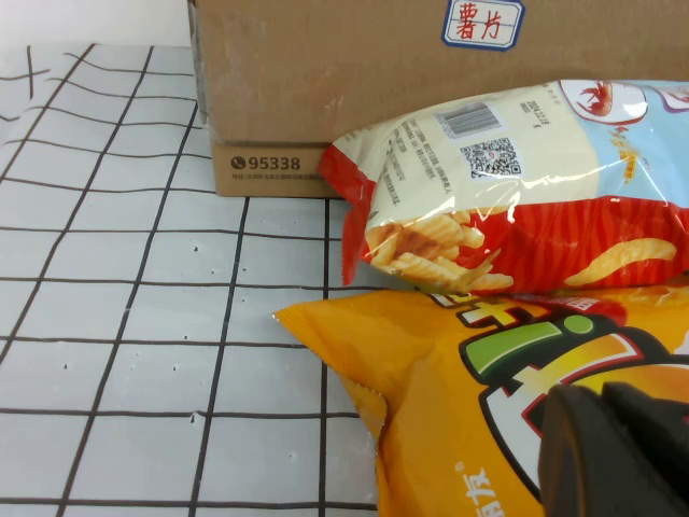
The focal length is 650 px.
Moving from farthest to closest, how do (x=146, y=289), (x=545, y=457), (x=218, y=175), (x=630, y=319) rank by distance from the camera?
1. (x=218, y=175)
2. (x=146, y=289)
3. (x=630, y=319)
4. (x=545, y=457)

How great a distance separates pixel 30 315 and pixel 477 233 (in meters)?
0.21

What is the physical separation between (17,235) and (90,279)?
0.06m

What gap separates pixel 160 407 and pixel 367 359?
0.310 ft

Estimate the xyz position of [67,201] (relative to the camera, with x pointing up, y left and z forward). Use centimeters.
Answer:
(3.8, 16.0, 38.3)

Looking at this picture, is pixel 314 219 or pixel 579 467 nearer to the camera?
pixel 579 467

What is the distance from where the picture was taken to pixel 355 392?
0.26 m

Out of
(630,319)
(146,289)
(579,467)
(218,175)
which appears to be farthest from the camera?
(218,175)

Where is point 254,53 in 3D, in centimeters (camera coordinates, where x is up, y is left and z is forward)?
(10.7, 4.3, 32.6)

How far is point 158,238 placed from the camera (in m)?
0.36

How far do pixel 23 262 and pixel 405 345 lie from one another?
21.7 centimetres

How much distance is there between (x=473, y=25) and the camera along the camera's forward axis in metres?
0.32

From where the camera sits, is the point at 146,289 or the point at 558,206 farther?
the point at 146,289

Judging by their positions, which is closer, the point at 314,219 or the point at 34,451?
the point at 34,451

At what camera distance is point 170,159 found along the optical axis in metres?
0.42

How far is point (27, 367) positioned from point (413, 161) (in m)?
0.19

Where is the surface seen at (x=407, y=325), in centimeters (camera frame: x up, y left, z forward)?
(-2.3, -2.6, 25.0)

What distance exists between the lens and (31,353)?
297 mm

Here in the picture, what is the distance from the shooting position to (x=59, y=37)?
1.764 feet

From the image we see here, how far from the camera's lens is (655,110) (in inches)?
11.07

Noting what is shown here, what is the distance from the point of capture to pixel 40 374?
0.29 metres

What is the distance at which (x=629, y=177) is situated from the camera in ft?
0.84

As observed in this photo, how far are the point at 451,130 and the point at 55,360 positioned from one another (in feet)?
0.67
